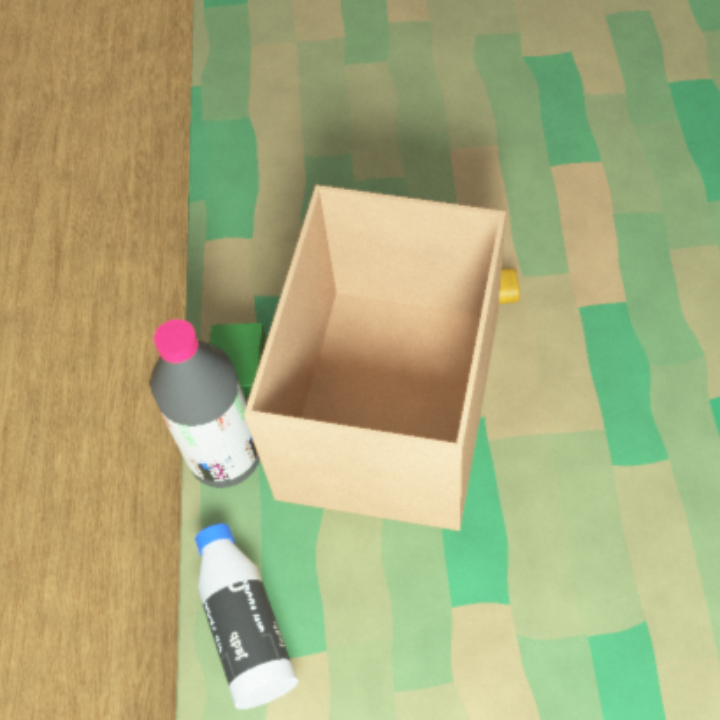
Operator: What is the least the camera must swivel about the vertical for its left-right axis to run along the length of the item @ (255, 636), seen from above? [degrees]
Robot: Approximately 69°
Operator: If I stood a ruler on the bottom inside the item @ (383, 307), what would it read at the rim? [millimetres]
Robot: Approximately 161 mm
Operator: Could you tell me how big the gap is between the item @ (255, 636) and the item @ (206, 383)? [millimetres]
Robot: Approximately 48 mm
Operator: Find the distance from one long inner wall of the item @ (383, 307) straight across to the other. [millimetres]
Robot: Approximately 157 mm
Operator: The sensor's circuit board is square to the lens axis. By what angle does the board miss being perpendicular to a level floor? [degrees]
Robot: Approximately 60°
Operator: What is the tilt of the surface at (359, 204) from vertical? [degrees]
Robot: Approximately 1°
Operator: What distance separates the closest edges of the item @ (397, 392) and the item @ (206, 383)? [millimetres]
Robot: Approximately 23 mm
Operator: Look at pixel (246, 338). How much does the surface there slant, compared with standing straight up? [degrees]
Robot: Approximately 90°
